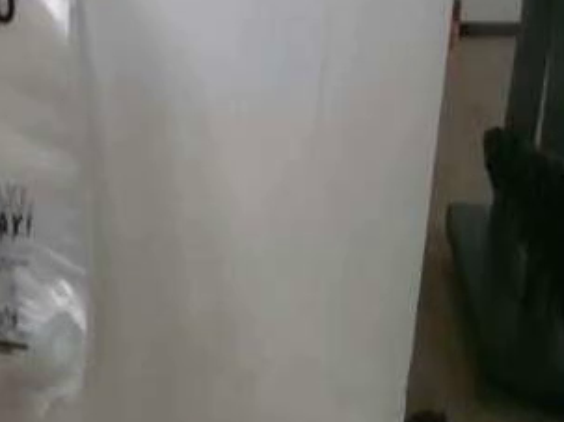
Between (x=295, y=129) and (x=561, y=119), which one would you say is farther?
(x=561, y=119)

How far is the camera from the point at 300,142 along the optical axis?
22.86 inches

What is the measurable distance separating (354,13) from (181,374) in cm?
31.4

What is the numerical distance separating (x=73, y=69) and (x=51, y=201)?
0.276 ft

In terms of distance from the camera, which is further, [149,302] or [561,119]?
[561,119]

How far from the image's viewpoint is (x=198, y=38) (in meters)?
0.524

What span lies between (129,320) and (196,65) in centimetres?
20.1

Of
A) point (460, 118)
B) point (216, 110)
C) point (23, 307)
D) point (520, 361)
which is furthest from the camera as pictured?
point (460, 118)

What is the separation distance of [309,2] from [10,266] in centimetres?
31.2

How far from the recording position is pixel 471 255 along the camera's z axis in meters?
1.108

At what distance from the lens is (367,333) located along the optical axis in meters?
0.664

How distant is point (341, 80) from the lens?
575mm

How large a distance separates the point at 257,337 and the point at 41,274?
0.783 feet

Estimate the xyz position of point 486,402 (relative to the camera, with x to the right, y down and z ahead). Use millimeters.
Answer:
(275, 195, 920)

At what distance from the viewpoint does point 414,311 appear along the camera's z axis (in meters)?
0.673

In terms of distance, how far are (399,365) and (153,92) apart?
1.136 ft

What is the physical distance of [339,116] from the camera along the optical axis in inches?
22.99

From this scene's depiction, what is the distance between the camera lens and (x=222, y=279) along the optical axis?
0.600 metres

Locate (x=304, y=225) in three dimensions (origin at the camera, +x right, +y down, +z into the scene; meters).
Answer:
(0.019, 0.010, 0.607)

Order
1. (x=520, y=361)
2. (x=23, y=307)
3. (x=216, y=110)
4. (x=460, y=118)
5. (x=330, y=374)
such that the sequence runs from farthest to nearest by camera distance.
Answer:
(x=460, y=118)
(x=520, y=361)
(x=330, y=374)
(x=216, y=110)
(x=23, y=307)

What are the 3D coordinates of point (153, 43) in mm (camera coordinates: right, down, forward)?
(-112, -110, 515)

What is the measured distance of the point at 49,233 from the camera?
1.517 ft

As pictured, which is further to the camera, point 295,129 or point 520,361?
point 520,361
